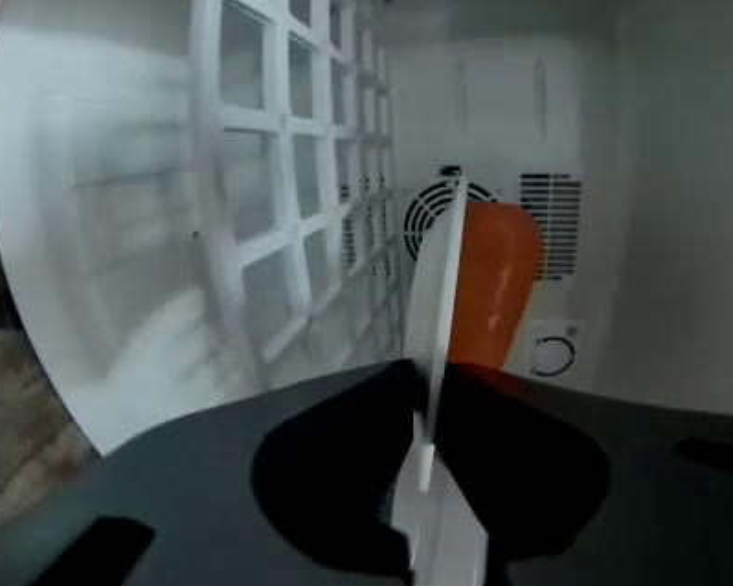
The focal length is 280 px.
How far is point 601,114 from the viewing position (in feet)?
0.413

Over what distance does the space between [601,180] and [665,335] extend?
0.144 m

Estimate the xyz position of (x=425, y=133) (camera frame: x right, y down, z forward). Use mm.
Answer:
(41, -116, 176)

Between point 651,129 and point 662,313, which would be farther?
point 662,313

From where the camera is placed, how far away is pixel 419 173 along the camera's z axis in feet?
0.628

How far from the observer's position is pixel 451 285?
0.303 ft

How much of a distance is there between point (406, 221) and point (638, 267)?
0.654ft

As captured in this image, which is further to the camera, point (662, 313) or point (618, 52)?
point (662, 313)

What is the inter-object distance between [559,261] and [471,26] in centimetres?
19.5

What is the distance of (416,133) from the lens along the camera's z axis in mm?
178

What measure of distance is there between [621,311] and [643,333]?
0.100ft

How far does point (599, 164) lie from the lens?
143mm

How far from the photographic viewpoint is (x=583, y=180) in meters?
0.153

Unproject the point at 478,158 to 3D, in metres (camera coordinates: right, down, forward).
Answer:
(0.080, -0.096, 0.172)

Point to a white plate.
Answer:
(439, 296)

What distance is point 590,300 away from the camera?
190 mm

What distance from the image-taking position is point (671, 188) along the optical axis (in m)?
0.121

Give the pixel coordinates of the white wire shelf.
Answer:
[280, 147]

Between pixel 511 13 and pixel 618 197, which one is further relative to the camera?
pixel 618 197
